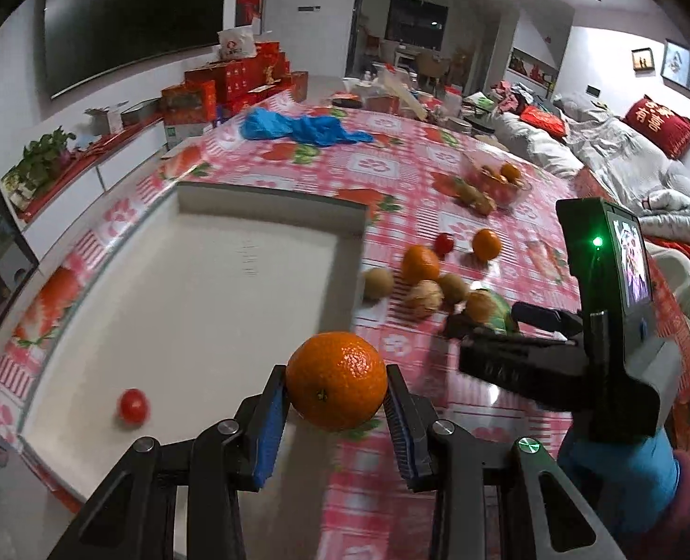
farther one between the spot at pixel <281, 324> and the spot at pixel <294, 84> - the spot at pixel <294, 84>
the spot at pixel <270, 422> z-depth - 3.1in
depth at the spot at pixel <154, 348> - 6.9in
